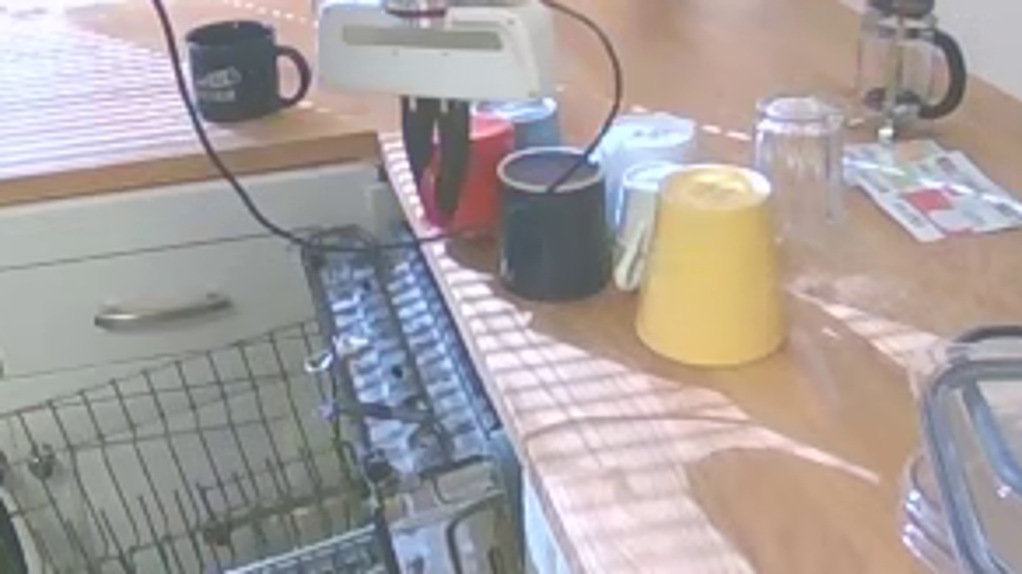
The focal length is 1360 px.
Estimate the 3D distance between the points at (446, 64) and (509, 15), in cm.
7.2
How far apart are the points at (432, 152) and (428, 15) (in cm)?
11.3
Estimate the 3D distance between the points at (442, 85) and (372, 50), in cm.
6.6
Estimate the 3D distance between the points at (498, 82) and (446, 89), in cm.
4.7
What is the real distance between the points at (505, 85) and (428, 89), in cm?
6.8
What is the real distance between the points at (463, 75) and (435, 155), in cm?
7.6
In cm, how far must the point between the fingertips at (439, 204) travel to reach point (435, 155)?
4.6
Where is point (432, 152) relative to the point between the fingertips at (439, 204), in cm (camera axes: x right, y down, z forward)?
-0.6, -4.1, -2.5
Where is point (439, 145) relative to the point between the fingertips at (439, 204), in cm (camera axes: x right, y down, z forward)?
0.0, -4.7, -3.0
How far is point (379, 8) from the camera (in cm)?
104.2
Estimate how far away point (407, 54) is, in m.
1.040
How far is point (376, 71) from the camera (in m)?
1.060
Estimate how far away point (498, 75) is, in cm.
100.2
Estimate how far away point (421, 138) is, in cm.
106.4
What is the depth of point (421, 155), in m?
1.069
